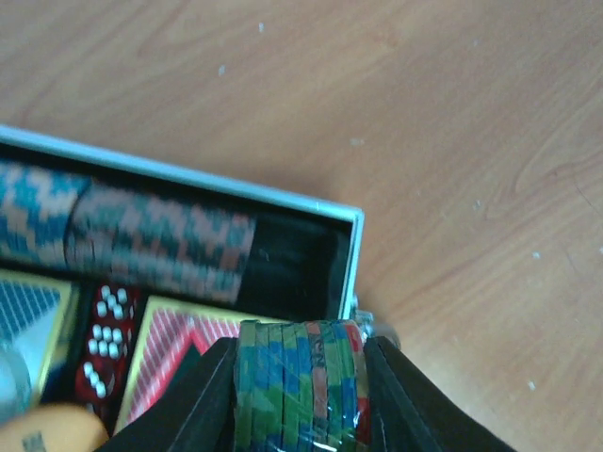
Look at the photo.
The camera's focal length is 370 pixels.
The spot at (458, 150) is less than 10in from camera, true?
yes
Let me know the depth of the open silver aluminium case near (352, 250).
6.6in
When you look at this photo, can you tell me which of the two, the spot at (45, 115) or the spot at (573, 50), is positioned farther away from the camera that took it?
the spot at (573, 50)
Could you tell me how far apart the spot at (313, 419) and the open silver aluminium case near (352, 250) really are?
3.8in
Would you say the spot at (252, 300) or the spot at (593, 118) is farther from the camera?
the spot at (593, 118)
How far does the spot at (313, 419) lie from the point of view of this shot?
3.1in
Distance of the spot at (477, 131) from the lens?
8.8in
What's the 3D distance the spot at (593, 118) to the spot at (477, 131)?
3.4in
